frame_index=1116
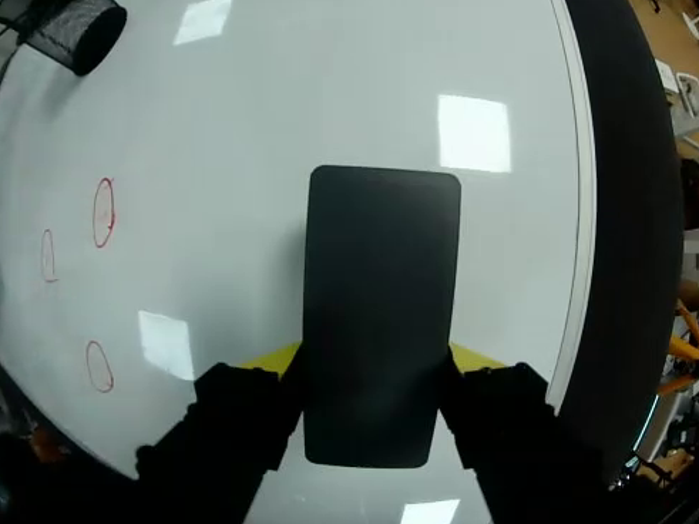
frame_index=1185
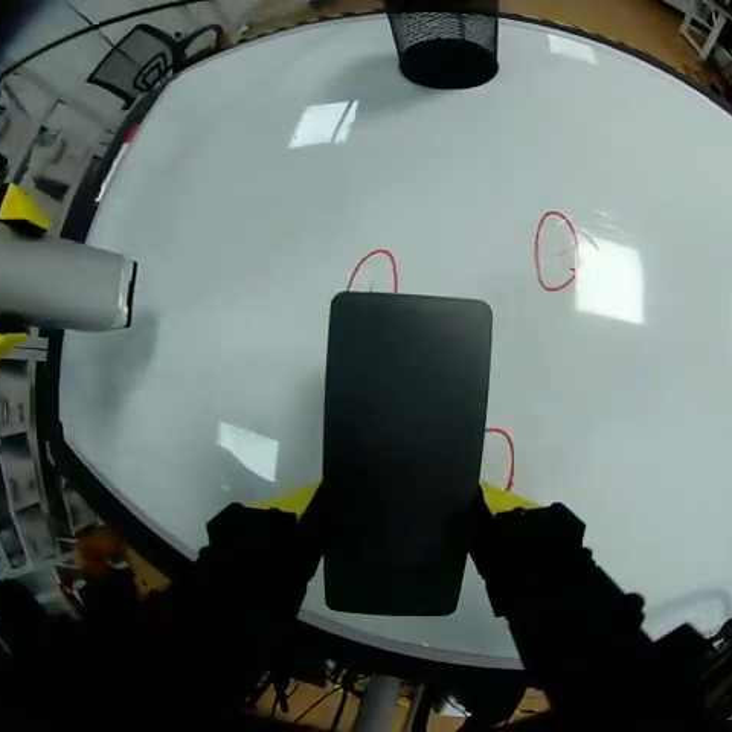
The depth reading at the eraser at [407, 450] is 4 inches.
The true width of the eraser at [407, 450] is 2 inches.
